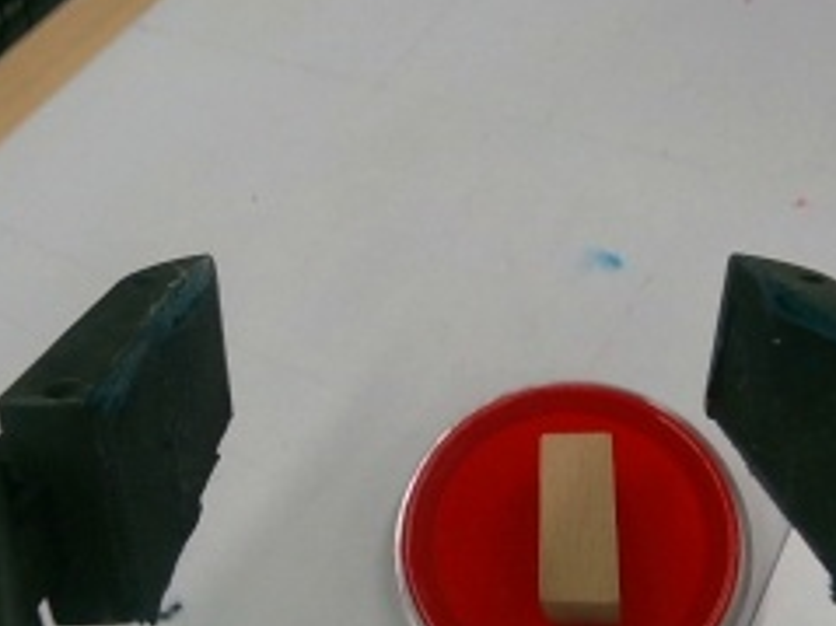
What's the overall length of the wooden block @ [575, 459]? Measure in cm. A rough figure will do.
Around 4 cm long.

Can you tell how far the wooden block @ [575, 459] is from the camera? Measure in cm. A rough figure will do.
Somewhere near 16 cm.

